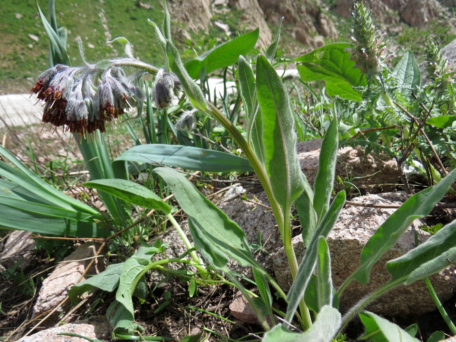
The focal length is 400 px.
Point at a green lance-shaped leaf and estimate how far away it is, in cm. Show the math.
Location: (278, 135)
Edge pixels: (263, 56), (288, 209)
Span in the image = sqrt((288 - 263)^2 + (209 - 56)^2) = 155 px
True span ≈ 11.0 cm
Depth = focal length * true span / span in the image = 400 * 11.0 / 155 = 28.4 cm
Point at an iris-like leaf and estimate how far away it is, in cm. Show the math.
Location: (185, 157)
Edge pixels: (122, 153), (249, 164)
Span in the image = sqrt((249 - 122)^2 + (164 - 153)^2) = 127 px
True span ≈ 13.6 cm
Depth = focal length * true span / span in the image = 400 * 13.6 / 127 = 42.8 cm
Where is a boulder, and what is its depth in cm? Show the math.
Location: (351, 166)
Edge pixels: (297, 151), (398, 178)
Span in the image = sqrt((398 - 297)^2 + (178 - 151)^2) = 105 px
True span ≈ 10.7 cm
Depth = focal length * true span / span in the image = 400 * 10.7 / 105 = 40.8 cm
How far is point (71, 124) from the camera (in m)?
0.315
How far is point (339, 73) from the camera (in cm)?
42.9
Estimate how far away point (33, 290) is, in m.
0.432
